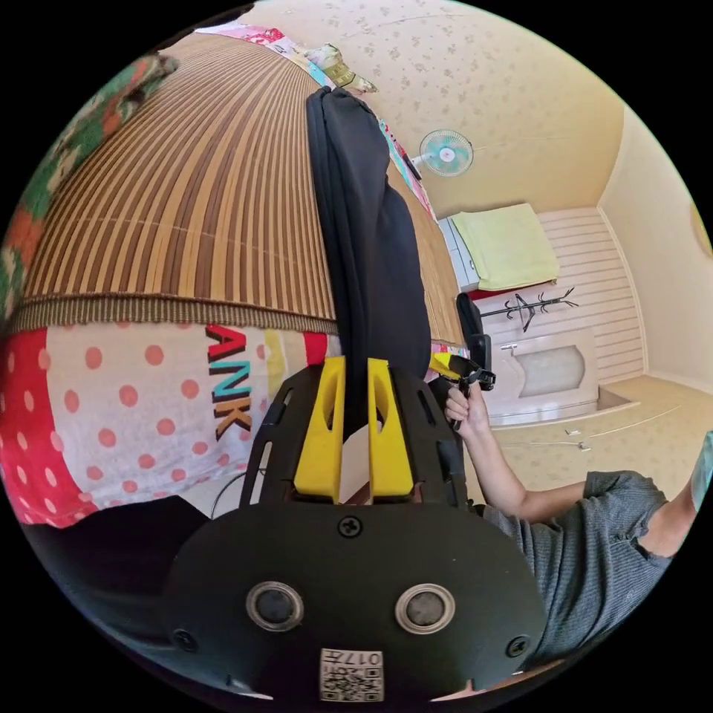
The estimated depth of the point at [530, 270] from the camera is 133 cm.
Between the point at [483, 268] and the point at [238, 247], the one that lies farther from the camera is the point at [483, 268].
The point at [521, 237] is at a depth of 131 cm.
From the camera's viewpoint, the farther of the point at [298, 232] and the point at [191, 345] is the point at [298, 232].
Measured in 3D, the distance from the point at [483, 268] to the point at [298, 232] is 186 cm.
